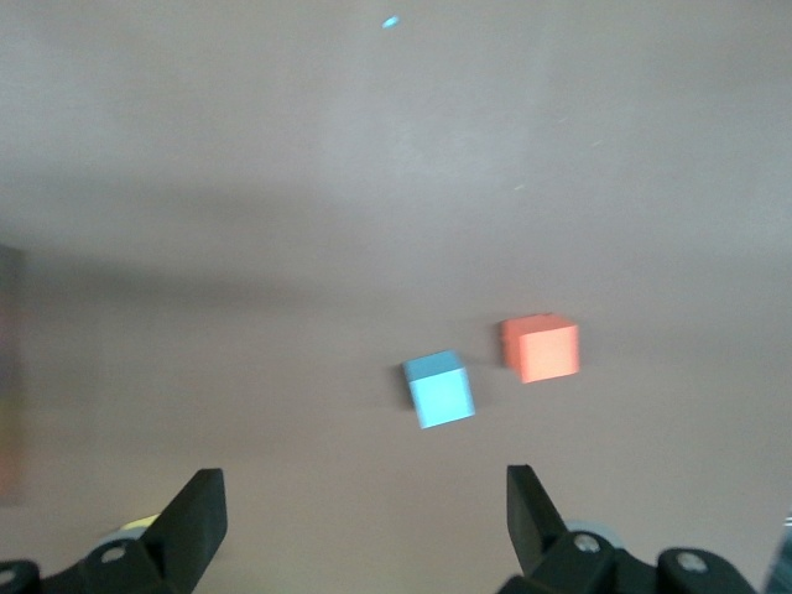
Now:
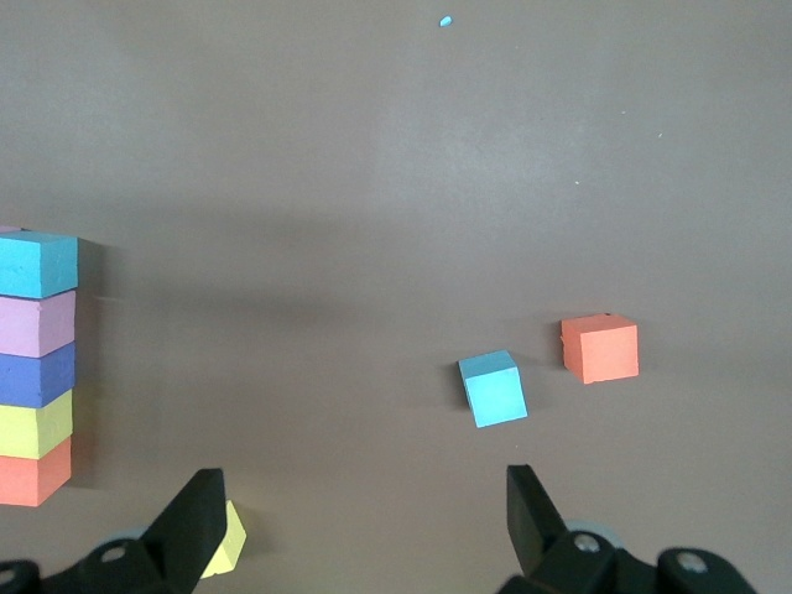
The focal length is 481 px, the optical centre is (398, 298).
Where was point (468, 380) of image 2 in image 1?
[416, 381]
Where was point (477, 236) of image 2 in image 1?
[422, 239]
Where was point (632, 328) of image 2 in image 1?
[573, 328]
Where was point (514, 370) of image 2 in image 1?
[460, 371]
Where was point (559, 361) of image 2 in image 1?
[502, 361]
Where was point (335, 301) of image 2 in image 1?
[280, 304]
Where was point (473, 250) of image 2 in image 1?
[419, 253]
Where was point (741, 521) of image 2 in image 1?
[667, 503]
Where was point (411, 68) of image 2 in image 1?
[355, 69]
